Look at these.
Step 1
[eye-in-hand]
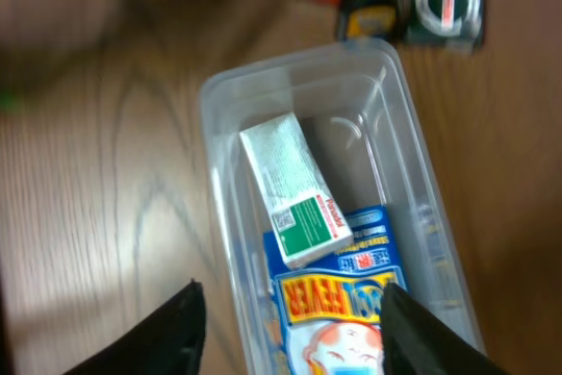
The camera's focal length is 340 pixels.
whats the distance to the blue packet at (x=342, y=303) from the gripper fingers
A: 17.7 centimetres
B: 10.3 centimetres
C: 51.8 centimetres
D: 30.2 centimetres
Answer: A
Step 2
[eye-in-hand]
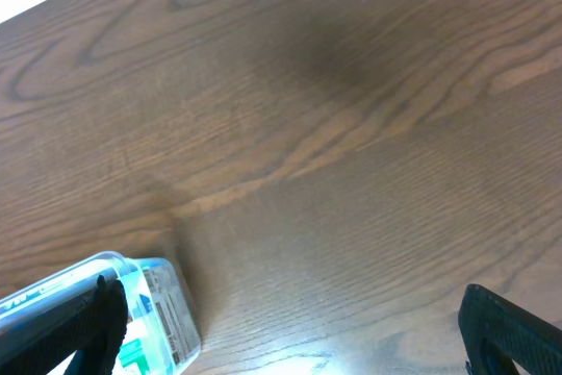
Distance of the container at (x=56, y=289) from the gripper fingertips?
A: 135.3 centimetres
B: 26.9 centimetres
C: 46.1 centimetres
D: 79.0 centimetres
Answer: B
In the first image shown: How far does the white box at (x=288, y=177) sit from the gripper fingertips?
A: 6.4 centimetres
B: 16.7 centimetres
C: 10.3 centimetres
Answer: B
